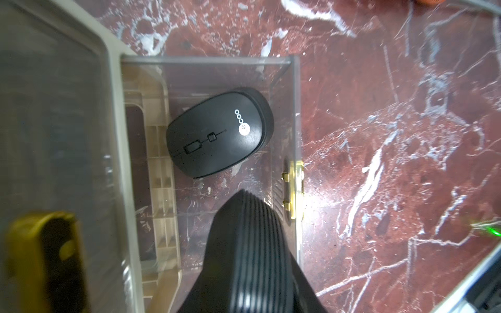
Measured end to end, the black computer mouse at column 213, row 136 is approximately 0.096 m.
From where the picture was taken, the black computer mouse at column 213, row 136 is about 0.146 m away.
